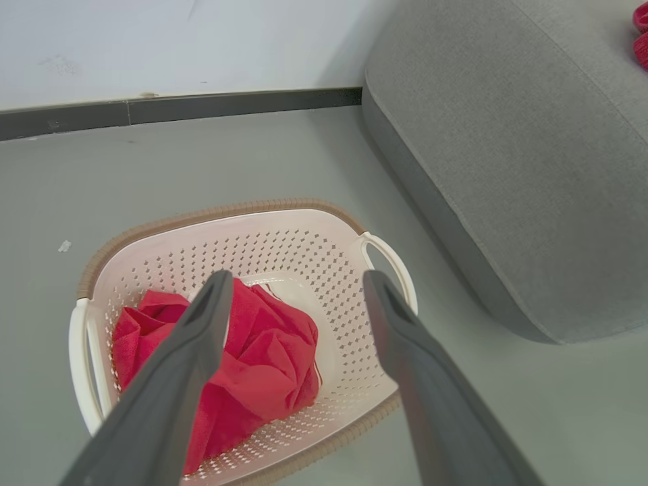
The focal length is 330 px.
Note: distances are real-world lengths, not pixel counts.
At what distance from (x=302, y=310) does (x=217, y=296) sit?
14.26 inches

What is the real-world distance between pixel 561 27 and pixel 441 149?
18.7cm

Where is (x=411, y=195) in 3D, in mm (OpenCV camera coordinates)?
(155, -85, 599)

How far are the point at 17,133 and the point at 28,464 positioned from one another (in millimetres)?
406

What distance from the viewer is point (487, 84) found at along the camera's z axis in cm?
40.8

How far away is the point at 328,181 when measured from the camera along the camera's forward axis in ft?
1.94

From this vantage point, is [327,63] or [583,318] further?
[327,63]

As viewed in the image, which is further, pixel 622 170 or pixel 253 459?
pixel 622 170

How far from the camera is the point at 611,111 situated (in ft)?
1.12

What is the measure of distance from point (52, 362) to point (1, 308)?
84mm

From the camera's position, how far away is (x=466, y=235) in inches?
19.76

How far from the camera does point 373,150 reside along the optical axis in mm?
675

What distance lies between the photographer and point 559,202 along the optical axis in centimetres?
38.4

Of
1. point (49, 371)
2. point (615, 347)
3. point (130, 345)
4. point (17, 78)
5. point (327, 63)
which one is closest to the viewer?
point (130, 345)

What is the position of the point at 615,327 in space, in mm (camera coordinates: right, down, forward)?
(337, 98, 393)

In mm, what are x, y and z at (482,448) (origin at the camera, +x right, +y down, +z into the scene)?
(26, 34, 57)

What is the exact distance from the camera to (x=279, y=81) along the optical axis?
0.57m

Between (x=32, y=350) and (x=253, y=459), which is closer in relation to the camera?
(x=253, y=459)

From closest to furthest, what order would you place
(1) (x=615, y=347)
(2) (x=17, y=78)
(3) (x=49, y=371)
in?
(3) (x=49, y=371) < (2) (x=17, y=78) < (1) (x=615, y=347)

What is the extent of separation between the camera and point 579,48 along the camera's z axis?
1.169ft

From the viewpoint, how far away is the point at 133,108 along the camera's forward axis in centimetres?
47.2

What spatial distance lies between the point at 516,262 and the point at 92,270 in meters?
0.48

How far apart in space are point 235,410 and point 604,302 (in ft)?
1.35
